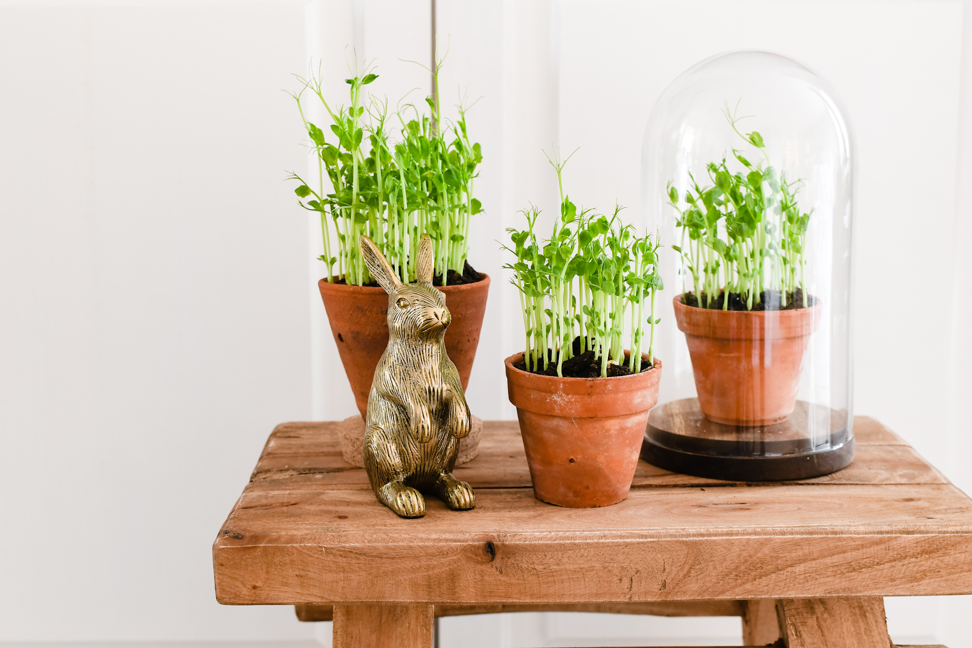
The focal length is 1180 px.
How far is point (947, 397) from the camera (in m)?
1.057
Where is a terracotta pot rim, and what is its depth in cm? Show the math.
Location: (381, 289)
Edges: (321, 287), (488, 283)
Size in pixels = √((488 - 321)² + (287 - 283)²) = 167 px
True size ≈ 11.0 cm
Distance from the camera = focal length · true size / size in pixels = 1180 · 11.0 / 167 = 77.7 cm
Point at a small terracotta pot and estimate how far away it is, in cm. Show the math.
Location: (371, 328)
Edges: (332, 332), (482, 320)
Size in pixels = √((482 - 332)² + (332 - 320)²) = 150 px
True size ≈ 10.1 cm
Distance from the camera = focal length · true size / size in pixels = 1180 · 10.1 / 150 = 79.5 cm
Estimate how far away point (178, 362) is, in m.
1.057
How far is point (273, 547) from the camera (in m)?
0.689
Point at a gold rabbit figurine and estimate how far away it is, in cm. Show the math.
Location: (415, 395)
Edges: (421, 516), (423, 236)
Size in pixels = √((423 - 421)² + (516 - 236)²) = 280 px
True size ≈ 17.4 cm
Distance from the camera = focal length · true size / size in pixels = 1180 · 17.4 / 280 = 73.3 cm
